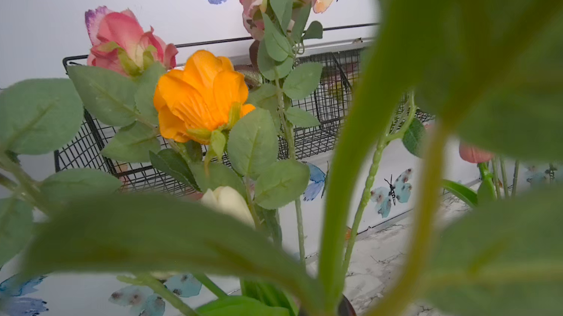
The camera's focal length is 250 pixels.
The estimate for the length of the orange rose at (200, 94) is 71 mm.
